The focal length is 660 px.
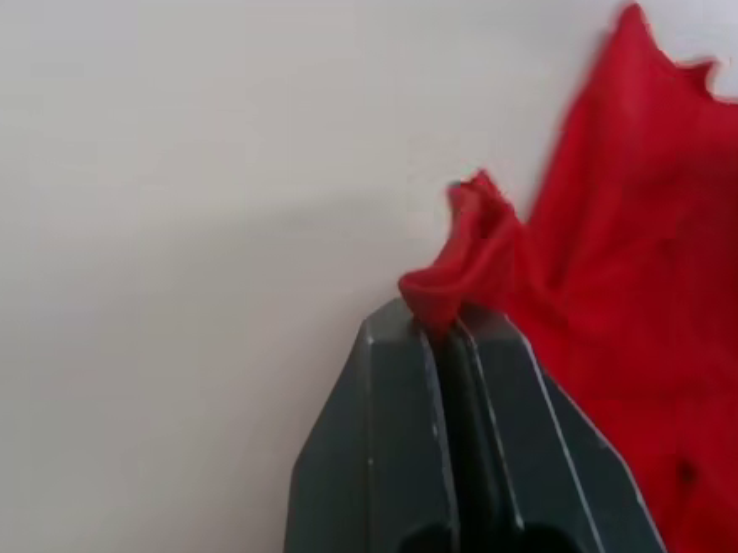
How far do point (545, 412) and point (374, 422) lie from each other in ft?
0.056

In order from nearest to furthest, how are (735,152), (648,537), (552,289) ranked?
(648,537) < (552,289) < (735,152)

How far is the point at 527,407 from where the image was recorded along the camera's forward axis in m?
0.066

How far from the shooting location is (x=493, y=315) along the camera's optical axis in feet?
0.263

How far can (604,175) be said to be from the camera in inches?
8.55

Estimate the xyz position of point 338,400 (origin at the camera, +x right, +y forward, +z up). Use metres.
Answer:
(-0.003, 0.068, -0.013)

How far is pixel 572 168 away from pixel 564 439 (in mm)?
179

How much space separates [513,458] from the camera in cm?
6.1

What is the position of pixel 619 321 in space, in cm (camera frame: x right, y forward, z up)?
(6.6, 17.7, -1.2)

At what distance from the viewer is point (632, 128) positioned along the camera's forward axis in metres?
0.243

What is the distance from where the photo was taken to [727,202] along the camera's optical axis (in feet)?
0.801

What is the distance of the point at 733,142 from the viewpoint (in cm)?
27.3

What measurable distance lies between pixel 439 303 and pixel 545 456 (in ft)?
0.082

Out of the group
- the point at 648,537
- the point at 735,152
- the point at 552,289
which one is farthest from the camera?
the point at 735,152

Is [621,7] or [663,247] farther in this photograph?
[621,7]

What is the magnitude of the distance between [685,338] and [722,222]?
0.070 metres

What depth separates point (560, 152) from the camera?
0.779ft

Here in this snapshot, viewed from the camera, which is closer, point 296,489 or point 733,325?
point 296,489

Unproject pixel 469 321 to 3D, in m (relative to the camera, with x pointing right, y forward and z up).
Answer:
(0.012, 0.078, -0.005)

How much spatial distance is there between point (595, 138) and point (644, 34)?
9.8 cm

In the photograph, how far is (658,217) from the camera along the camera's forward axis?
0.218m

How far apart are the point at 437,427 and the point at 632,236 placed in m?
0.164

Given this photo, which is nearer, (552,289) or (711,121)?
(552,289)
